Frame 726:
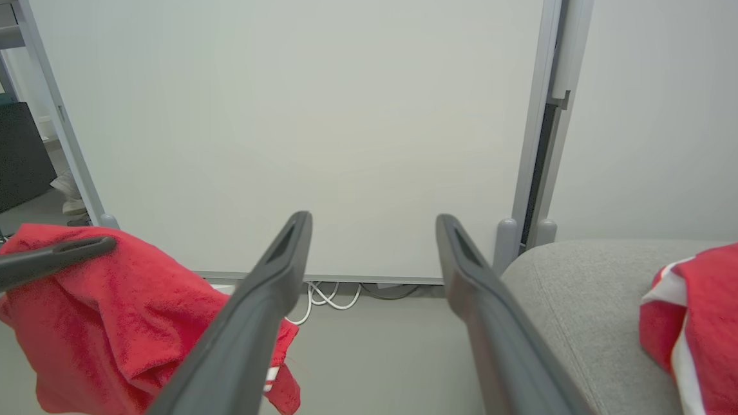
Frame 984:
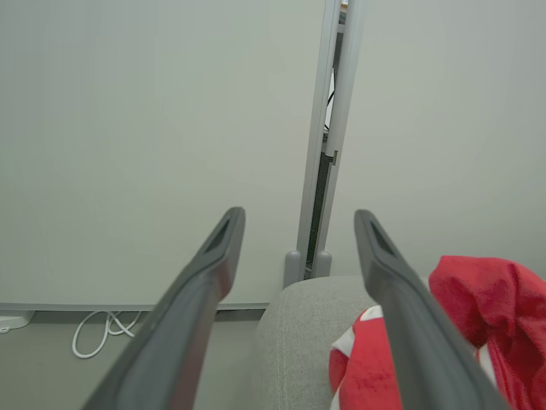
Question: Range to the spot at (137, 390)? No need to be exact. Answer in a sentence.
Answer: It's about 2 inches away.

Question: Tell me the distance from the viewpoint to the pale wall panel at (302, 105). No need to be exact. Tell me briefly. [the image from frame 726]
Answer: 24 inches from the camera.

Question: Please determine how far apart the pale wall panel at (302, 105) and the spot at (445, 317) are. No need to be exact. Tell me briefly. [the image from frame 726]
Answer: Around 23 inches.

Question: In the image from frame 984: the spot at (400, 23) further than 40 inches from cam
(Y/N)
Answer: N.

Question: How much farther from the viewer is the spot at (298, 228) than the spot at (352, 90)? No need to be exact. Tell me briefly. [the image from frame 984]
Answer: Around 5 inches, I think.

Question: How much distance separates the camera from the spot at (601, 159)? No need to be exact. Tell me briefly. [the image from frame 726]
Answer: Depth: 23 inches.

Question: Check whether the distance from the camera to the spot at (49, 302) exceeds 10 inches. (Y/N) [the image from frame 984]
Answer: Y.

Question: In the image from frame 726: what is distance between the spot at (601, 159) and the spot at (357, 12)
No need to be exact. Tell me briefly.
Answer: 21 inches

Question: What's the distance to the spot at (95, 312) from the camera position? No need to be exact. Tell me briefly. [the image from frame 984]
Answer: Around 32 inches.

